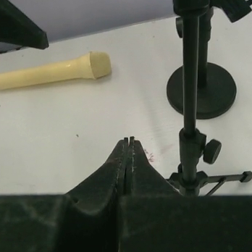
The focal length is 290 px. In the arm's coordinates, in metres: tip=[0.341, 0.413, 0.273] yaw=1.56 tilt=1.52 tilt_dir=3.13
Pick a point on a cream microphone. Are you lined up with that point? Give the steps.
Cream microphone: at (53, 72)
Going straight down, the gripper lands at: (154, 249)
Error right in the image ≈ -0.169 m
Error up in the image ≈ 0.290 m
Image right, in the arm's axes = (cos(yaw), sin(yaw)) = (cos(1.56), sin(1.56)) = (0.011, 1.000)
Image up, in the arm's axes = (-sin(yaw), cos(yaw)) = (-1.000, 0.011)
Move = error right × image right + error up × image up = -0.169 × (0.011, 1.000) + 0.290 × (-1.000, 0.011) = (-0.292, -0.166) m
Target = tip + move = (0.341, 0.413) + (-0.292, -0.166) = (0.049, 0.247) m
Distance to move = √((-0.292)² + (-0.166)²) = 0.336 m
Lined up (within 0.02 m)? 0.336 ≥ 0.02, so no
